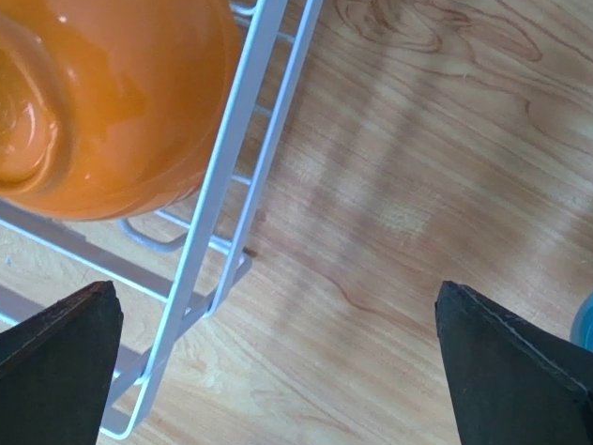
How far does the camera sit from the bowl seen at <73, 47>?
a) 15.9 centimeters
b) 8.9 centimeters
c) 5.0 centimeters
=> a) 15.9 centimeters
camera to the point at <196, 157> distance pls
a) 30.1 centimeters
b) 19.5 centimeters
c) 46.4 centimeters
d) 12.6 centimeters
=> b) 19.5 centimeters
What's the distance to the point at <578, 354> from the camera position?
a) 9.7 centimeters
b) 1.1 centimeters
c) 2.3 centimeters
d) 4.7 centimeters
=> a) 9.7 centimeters
